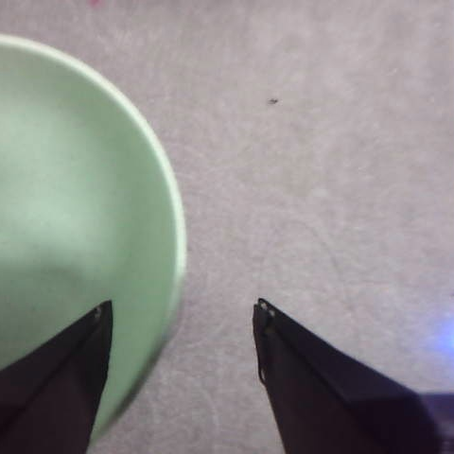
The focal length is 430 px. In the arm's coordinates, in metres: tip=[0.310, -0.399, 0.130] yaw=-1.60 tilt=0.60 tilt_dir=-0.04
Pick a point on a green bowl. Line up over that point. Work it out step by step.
Green bowl: pixel (28, 202)
Where the gripper would land: (183, 322)
Error right in the picture ~ -0.076 m
Error up in the picture ~ 0.058 m
Picture right, in the arm's axes = (cos(yaw), sin(yaw)) = (cos(-1.60), sin(-1.60)) = (-0.029, -1.000)
Picture up, in the arm's axes = (-sin(yaw), cos(yaw)) = (1.000, -0.029)
Move = error right * picture right + error up * picture up = -0.076 * (-0.029, -1.000) + 0.058 * (1.000, -0.029) = (0.060, 0.074) m
Goal = tip + move = (0.310, -0.399) + (0.060, 0.074) = (0.370, -0.325) m
Distance to move = sqrt(0.060**2 + 0.074**2) = 0.095 m
Already lined up (within 0.02 m)? 0.095 >= 0.02, so no
